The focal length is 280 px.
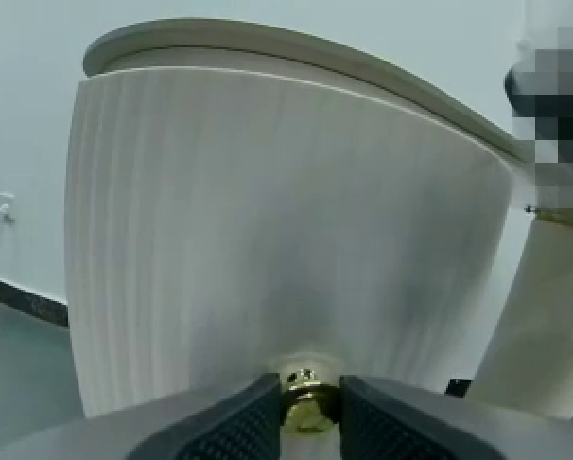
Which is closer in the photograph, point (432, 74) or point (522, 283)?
point (522, 283)

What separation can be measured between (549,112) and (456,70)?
34.41 inches

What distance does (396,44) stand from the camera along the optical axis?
73.3 cm

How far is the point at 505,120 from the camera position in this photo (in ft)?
2.434

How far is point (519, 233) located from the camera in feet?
2.402

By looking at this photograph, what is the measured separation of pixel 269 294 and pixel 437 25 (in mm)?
1017

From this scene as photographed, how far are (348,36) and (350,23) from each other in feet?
0.151

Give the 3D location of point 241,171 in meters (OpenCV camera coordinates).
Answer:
(-0.018, -0.023, 0.109)

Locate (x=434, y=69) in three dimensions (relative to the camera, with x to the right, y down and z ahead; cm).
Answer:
(44.2, -49.8, 73.6)

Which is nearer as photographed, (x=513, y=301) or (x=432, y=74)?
(x=513, y=301)

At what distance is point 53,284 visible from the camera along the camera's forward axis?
2.972 ft

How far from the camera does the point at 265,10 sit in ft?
2.428

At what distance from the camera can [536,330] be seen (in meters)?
0.464

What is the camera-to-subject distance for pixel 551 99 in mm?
88

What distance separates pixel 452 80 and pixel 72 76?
1.254 m

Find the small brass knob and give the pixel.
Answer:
[307,398]

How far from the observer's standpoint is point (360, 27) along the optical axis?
0.732 m
